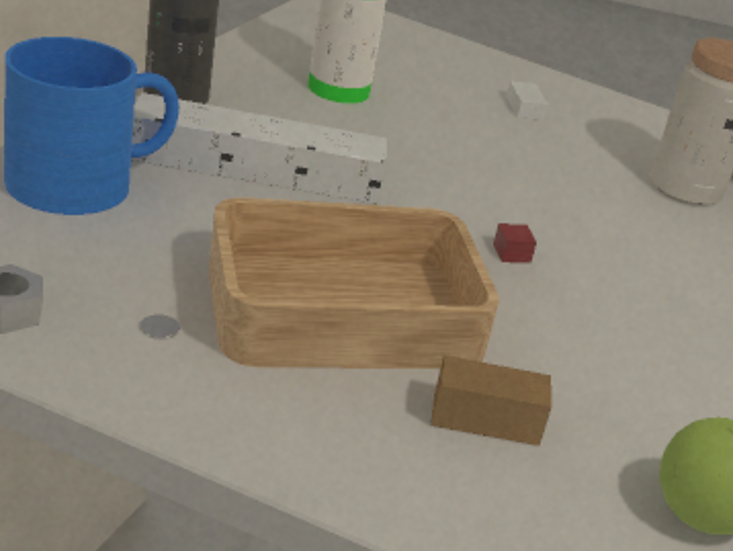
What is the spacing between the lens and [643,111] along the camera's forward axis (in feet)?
3.917

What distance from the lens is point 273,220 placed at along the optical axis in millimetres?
831

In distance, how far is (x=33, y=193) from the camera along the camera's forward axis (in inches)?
33.43

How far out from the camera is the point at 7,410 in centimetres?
70.3

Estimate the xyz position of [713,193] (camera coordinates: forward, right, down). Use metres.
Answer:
(1.023, 0.301, -0.072)

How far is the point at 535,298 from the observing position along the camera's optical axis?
0.863 metres

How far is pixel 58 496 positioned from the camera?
1.567 meters

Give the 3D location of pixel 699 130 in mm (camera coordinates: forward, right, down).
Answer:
(993, 280, -123)

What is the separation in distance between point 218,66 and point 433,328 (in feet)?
1.474

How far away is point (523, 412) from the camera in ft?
2.325

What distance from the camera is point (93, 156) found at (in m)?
0.838

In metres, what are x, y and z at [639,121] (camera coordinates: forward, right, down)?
(1.170, 0.269, -0.152)

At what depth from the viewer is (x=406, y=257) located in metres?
0.867
